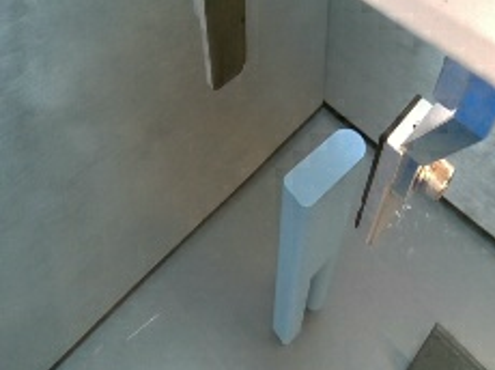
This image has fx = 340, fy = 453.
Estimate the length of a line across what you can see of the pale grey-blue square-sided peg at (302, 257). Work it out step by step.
True span ≈ 14.4 cm
Opposite edges: (281, 338), (337, 132)
Span in the image = √((337 - 281)² + (338 - 132)²) = 213 px
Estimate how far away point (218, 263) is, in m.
0.32
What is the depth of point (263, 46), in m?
0.37
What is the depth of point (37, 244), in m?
0.26
